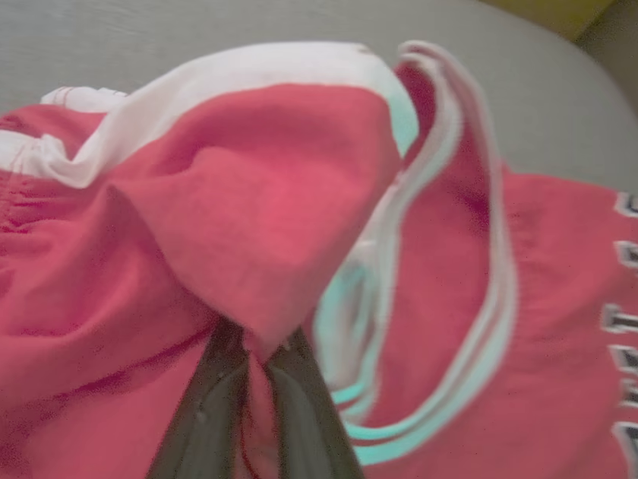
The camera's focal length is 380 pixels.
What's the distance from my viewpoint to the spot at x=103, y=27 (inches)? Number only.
8.1
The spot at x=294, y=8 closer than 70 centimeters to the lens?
Yep
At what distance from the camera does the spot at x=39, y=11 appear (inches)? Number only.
7.7
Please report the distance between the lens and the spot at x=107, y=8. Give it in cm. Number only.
21.6
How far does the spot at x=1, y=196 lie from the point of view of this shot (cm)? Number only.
11.1
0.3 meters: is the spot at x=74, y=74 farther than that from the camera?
Nope
